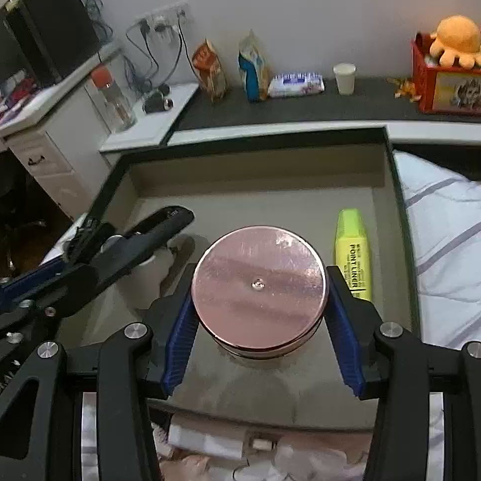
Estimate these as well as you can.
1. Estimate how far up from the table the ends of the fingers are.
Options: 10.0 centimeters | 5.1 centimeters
10.0 centimeters
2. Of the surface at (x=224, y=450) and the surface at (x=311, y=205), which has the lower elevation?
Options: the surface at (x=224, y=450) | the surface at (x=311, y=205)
the surface at (x=311, y=205)
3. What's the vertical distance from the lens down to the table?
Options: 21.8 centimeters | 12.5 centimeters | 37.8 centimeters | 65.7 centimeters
21.8 centimeters
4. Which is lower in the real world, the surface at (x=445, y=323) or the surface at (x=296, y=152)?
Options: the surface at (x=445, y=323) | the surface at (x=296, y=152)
the surface at (x=445, y=323)
